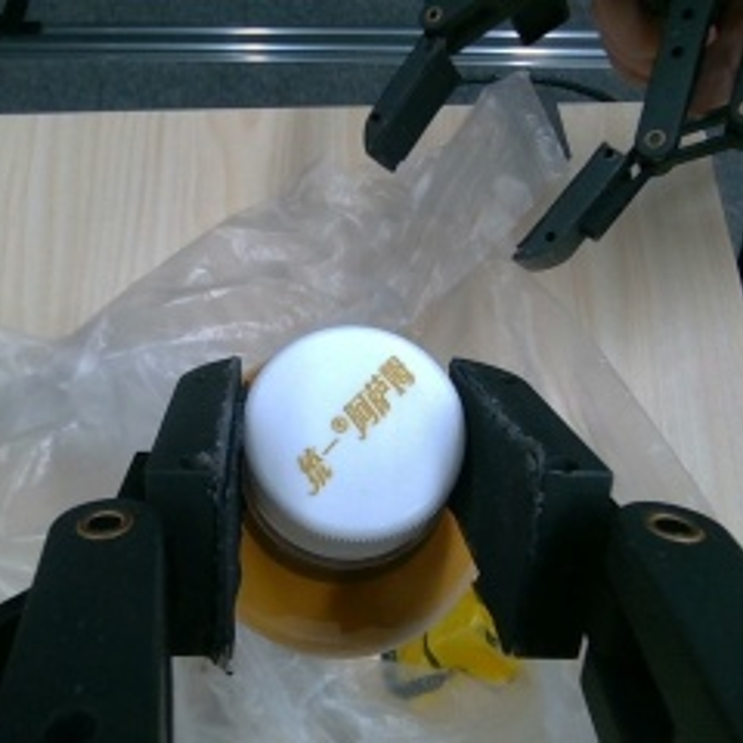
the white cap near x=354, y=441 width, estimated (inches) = 1.2
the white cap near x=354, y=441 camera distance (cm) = 8.9
